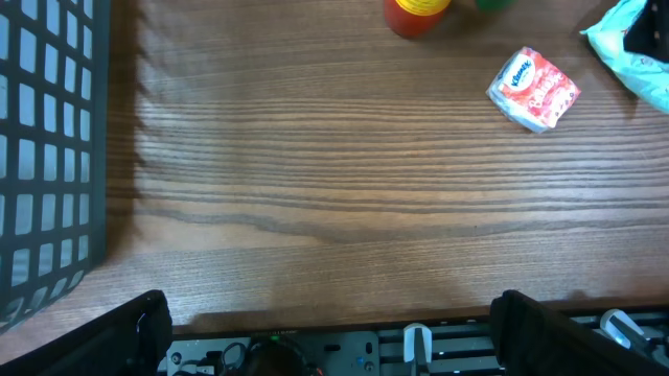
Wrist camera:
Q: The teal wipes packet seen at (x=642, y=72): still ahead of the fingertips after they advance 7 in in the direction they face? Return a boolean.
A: true
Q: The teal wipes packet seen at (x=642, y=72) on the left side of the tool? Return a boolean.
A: false
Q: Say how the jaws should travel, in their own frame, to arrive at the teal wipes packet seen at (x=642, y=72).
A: right: 11.5 in, up: 1.2 in and forward: 10.6 in
